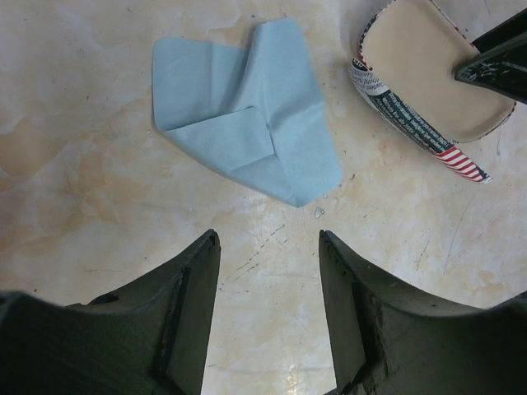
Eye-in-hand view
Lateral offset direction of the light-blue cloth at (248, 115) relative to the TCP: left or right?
left
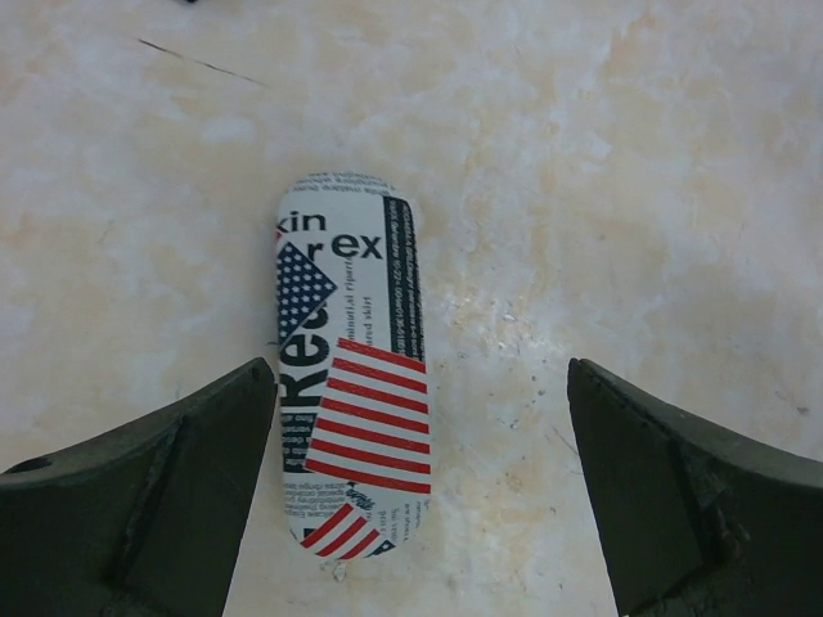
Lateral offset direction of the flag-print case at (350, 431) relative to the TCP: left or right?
left
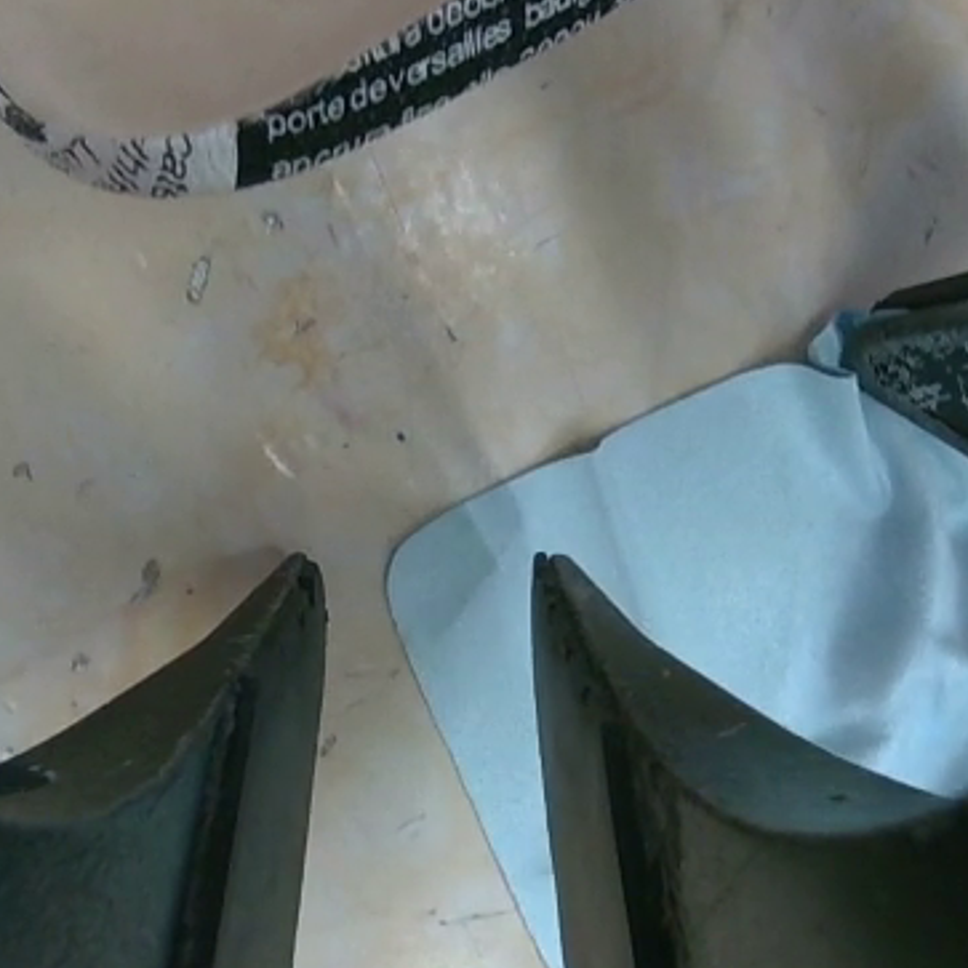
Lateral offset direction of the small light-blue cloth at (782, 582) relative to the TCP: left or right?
right
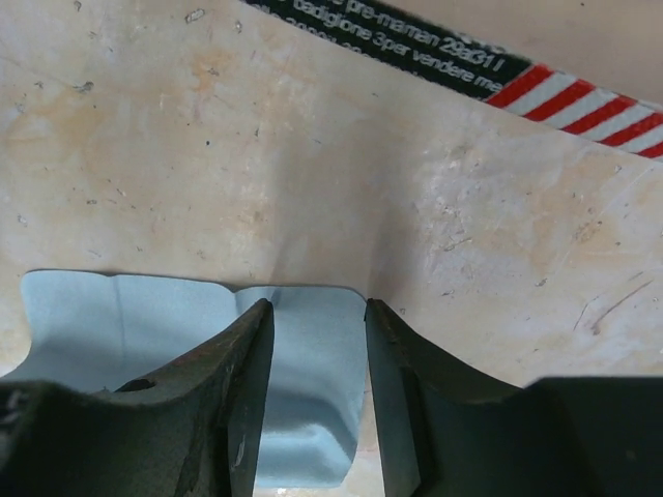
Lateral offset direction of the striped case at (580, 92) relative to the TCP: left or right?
right
